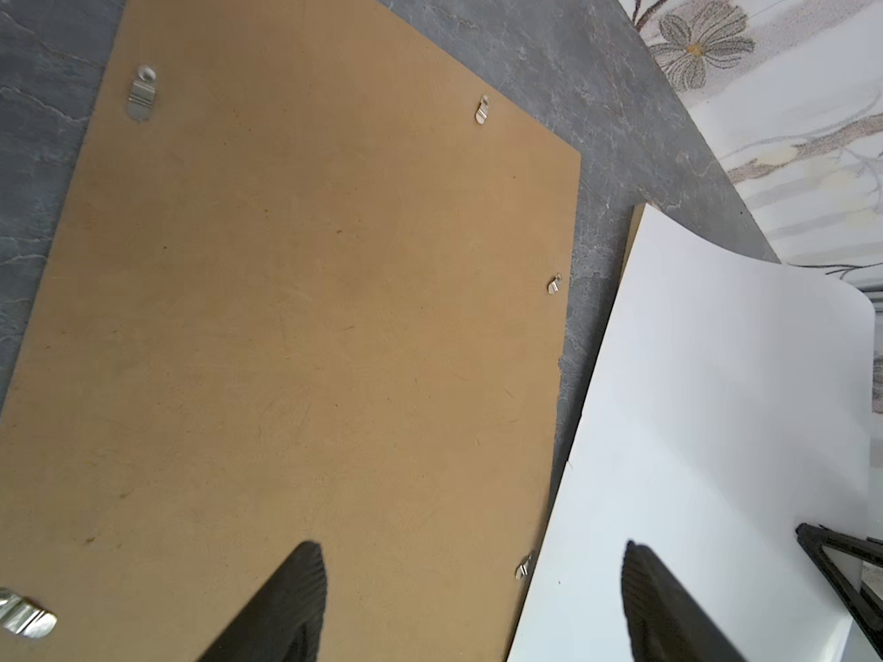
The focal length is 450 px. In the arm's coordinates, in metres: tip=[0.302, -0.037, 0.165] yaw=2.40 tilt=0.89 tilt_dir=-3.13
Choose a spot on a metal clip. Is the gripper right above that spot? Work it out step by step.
Metal clip: at (143, 85)
Going straight down, the gripper lands at: (251, 451)
Error right in the picture ≈ -0.049 m
Error up in the picture ≈ 0.149 m
Picture right, in the arm's axes = (cos(yaw), sin(yaw)) = (cos(2.40), sin(2.40)) = (-0.737, 0.675)
Picture up, in the arm's axes = (-sin(yaw), cos(yaw)) = (-0.675, -0.737)
Move = error right × picture right + error up × picture up = -0.049 × (-0.737, 0.675) + 0.149 × (-0.675, -0.737) = (-0.064, -0.143) m
New position = tip + move = (0.302, -0.037) + (-0.064, -0.143) = (0.238, -0.180) m
Distance to move = √((-0.064)² + (-0.143)²) = 0.157 m
Lined up (within 0.02 m)? 0.157 ≥ 0.02, so no
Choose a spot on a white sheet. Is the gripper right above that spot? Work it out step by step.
White sheet: at (722, 438)
Going straight down, the gripper lands at: (251, 451)
Error right in the picture ≈ 0.348 m
Error up in the picture ≈ -0.027 m (measured in the arm's xy plane; from this camera angle, the point appears above the landing spot)
Picture right, in the arm's axes = (cos(yaw), sin(yaw)) = (cos(2.40), sin(2.40)) = (-0.737, 0.675)
Picture up, in the arm's axes = (-sin(yaw), cos(yaw)) = (-0.675, -0.737)
Move = error right × picture right + error up × picture up = 0.348 × (-0.737, 0.675) + (-0.027) × (-0.675, -0.737) = (-0.238, 0.255) m
New position = tip + move = (0.302, -0.037) + (-0.238, 0.255) = (0.064, 0.218) m
Distance to move = √((-0.238)² + 0.255²) = 0.349 m
Lined up (within 0.02 m)? 0.349 ≥ 0.02, so no
